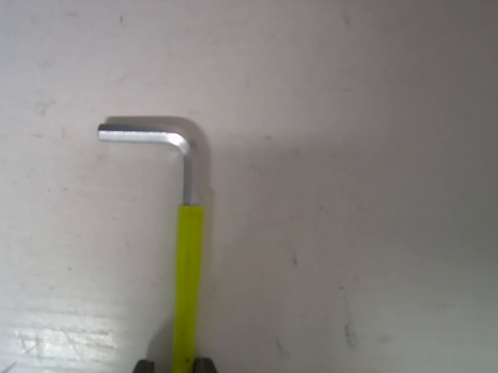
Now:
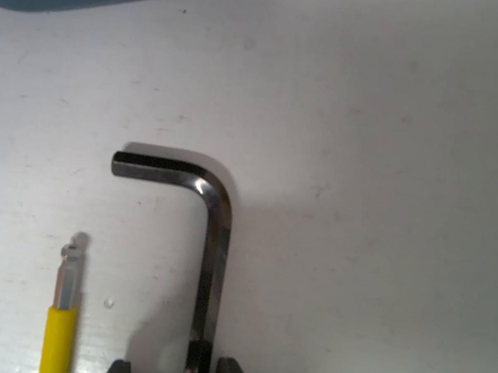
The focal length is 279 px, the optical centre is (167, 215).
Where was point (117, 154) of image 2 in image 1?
moved
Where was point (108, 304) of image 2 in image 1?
out of view
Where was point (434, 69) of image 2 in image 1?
out of view
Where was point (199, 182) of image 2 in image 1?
moved
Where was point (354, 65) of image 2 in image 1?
out of view
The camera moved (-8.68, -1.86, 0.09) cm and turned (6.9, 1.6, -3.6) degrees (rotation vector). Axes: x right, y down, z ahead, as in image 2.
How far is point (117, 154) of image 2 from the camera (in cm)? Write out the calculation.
In image 1: it moved, so can't triangulate
Depth ≈ 8.3 cm
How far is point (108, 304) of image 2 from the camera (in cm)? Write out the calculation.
In image 1: out of view, so can't triangulate
Depth ≈ 8.5 cm
